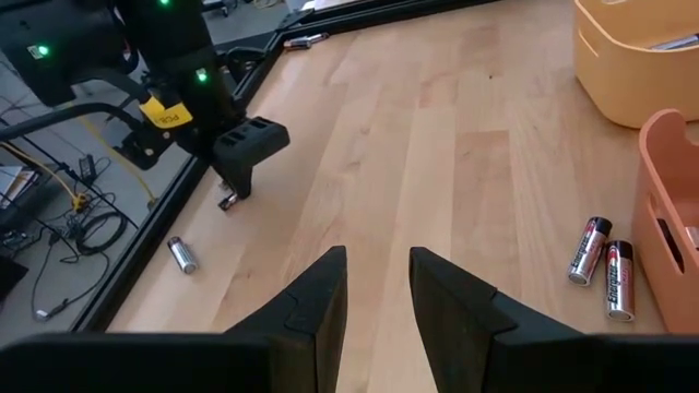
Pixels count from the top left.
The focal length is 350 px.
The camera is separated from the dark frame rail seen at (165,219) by 15.3 in.
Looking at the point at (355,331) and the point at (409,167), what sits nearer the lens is the point at (355,331).
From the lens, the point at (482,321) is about 2.4 in away.
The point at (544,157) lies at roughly 11.8 in from the camera.
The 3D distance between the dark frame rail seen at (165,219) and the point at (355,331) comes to 10.2 in.
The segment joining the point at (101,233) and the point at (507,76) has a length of 85.4 in.
